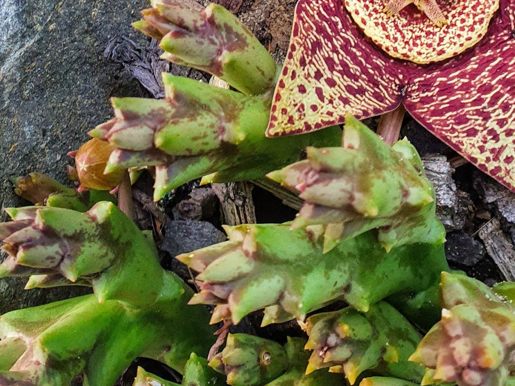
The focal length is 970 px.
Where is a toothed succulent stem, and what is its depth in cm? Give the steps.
Location: (305, 272)
Opposite edges: (179, 260), (443, 268)
Size in pixels = sqrt((443 - 179)**2 + (268 - 260)**2) = 264 px
Physical size ~ 3.5 cm
Distance = focal length * physical size / size in pixels = 970 * 3.5 / 264 = 12.9 cm
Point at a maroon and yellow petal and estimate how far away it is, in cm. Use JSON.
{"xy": [488, 109], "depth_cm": 14.8}
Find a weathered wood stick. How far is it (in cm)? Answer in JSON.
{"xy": [509, 256], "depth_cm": 16.7}
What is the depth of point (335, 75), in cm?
14.9
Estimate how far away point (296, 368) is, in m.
0.147
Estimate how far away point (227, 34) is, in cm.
14.1
